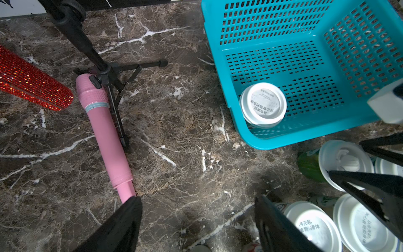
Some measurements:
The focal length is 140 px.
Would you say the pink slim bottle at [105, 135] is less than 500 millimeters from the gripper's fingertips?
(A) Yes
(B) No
(A) Yes
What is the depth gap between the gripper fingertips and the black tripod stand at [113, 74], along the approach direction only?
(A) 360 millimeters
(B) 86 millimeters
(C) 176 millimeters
(C) 176 millimeters
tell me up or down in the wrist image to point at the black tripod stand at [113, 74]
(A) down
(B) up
(B) up
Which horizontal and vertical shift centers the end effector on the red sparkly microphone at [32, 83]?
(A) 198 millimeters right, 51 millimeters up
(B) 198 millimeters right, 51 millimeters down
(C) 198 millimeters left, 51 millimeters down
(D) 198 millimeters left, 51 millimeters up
(D) 198 millimeters left, 51 millimeters up
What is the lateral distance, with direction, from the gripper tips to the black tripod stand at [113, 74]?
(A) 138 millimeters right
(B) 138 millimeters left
(B) 138 millimeters left
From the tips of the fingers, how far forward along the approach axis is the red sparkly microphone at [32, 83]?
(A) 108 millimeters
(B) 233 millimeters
(A) 108 millimeters
